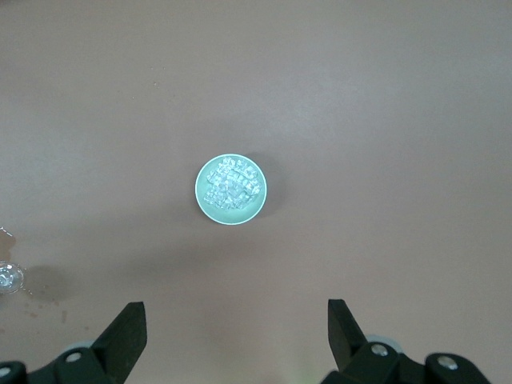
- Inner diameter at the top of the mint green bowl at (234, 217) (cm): 12.5
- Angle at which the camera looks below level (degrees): 82
